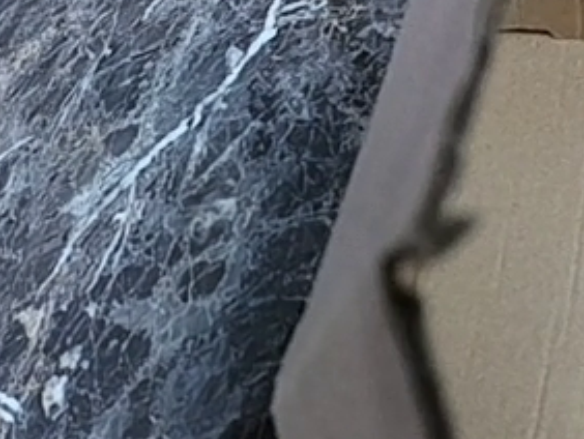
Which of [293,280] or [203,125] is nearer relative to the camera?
[293,280]

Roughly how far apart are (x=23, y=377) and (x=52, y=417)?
2.3 centimetres

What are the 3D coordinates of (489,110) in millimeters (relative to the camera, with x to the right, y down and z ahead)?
(66, -37, 231)

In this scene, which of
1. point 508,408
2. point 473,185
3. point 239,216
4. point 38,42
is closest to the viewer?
point 508,408

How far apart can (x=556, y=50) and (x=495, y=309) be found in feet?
0.321

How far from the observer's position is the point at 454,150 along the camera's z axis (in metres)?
0.222

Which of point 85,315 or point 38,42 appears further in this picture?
point 38,42

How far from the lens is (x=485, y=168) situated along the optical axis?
0.222 m

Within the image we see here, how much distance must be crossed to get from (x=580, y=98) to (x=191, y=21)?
0.180 m

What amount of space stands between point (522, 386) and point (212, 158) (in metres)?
0.146

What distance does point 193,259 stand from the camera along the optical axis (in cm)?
25.4

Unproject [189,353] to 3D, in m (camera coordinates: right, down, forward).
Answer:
(-0.035, 0.045, 0.235)

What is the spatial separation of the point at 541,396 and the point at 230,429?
9.6 centimetres

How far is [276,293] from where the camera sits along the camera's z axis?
23.5cm

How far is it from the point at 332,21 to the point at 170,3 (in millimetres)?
91

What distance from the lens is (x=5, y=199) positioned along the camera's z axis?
307 millimetres

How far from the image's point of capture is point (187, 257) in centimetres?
25.5

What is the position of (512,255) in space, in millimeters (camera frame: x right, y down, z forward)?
(67, 10, 208)

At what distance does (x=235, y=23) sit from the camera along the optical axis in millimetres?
308

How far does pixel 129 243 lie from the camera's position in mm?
268

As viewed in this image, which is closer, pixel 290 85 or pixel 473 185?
pixel 473 185

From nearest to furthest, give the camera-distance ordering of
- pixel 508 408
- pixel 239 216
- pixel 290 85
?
1. pixel 508 408
2. pixel 239 216
3. pixel 290 85

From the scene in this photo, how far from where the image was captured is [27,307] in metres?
0.271
